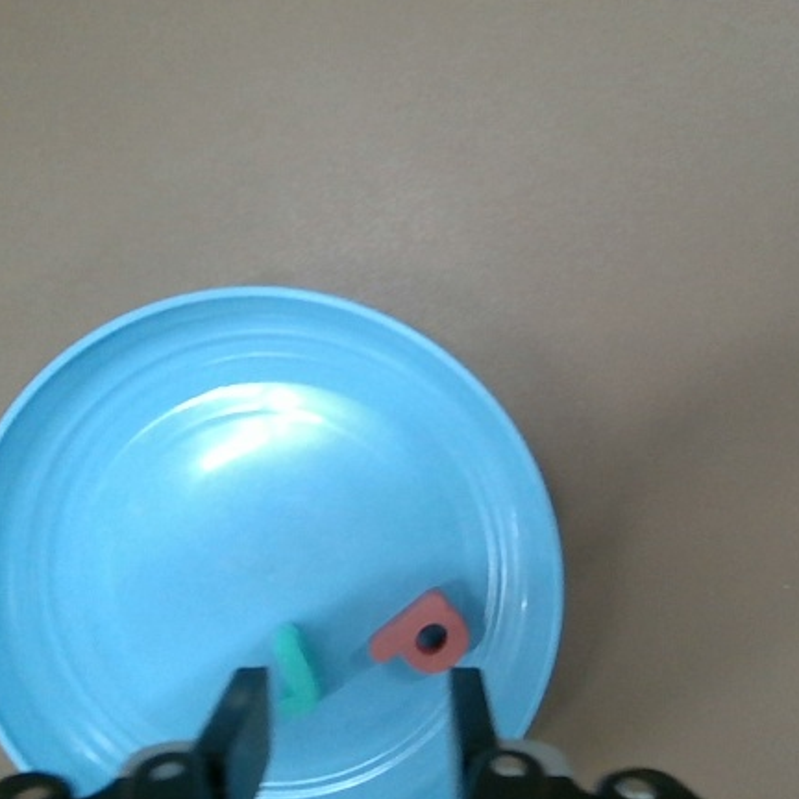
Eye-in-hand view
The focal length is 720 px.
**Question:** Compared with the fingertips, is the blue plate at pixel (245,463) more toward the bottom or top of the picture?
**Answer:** top

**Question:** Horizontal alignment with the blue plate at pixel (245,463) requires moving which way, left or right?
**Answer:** left

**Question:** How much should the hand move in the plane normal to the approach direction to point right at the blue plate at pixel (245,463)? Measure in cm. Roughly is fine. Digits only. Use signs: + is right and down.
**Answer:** (-4, -5)

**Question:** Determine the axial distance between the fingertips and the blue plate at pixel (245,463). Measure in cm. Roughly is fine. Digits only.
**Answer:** 9

